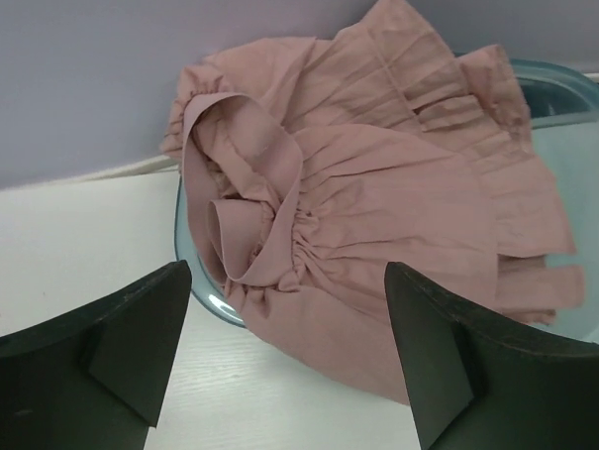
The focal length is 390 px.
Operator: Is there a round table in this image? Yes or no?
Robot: no
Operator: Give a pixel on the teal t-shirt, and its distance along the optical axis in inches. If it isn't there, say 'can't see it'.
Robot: can't see it
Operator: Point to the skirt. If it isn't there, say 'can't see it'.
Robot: (378, 202)
